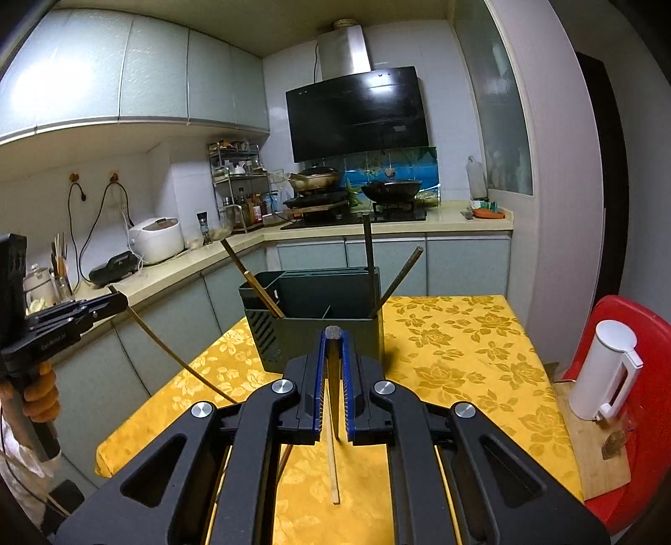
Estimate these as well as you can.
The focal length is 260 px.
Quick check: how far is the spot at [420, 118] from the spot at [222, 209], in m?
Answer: Estimated: 1.3 m.
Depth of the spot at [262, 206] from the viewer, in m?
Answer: Close to 1.6 m.
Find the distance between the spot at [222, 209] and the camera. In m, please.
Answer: It's roughly 1.5 m from the lens.
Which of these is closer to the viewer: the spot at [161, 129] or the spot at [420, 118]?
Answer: The spot at [161, 129].
